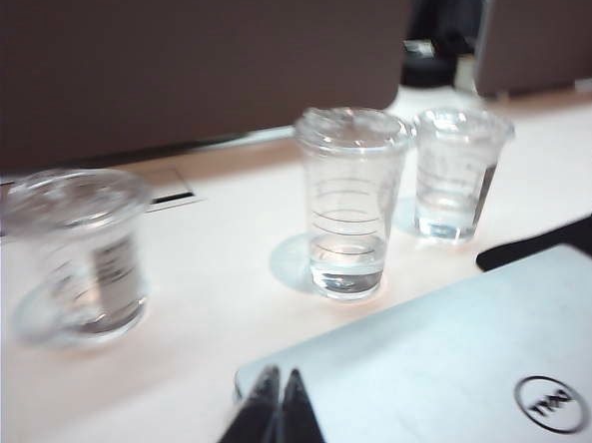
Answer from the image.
<question>Which direction and how far sideways to align the fingertips with the cup at [353, 148], in m? Number only. Count right as positive.</question>
<answer>0.025</answer>
<question>What is the fingertip distance to the laptop at [520, 352], in m? Number only.</question>
<answer>0.270</answer>
<question>If the gripper moves 0.1 m in the direction it points, is it still short of the cup at [353, 148], or not? Write 1 for yes and 0 for no.</question>
<answer>1</answer>
